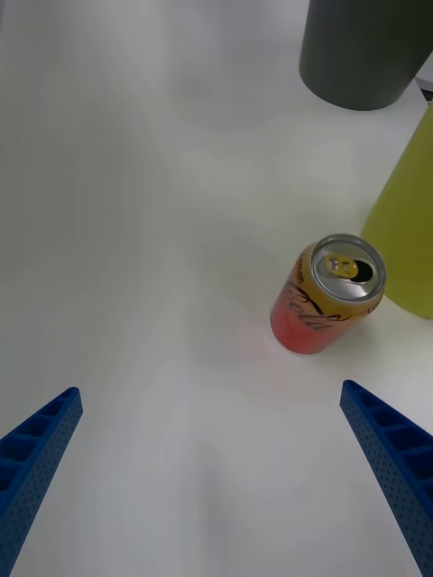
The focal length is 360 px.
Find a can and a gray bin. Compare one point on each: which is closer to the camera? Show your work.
Can: at (326, 296), depth ≈ 24.5 cm
Gray bin: at (361, 49), depth ≈ 42.6 cm
Compare the depths: 24.5 < 42.6
Answer: can
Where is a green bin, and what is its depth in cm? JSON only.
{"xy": [406, 234], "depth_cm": 30.7}
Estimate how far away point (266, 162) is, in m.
0.461
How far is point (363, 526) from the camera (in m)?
0.306
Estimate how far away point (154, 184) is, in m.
0.418
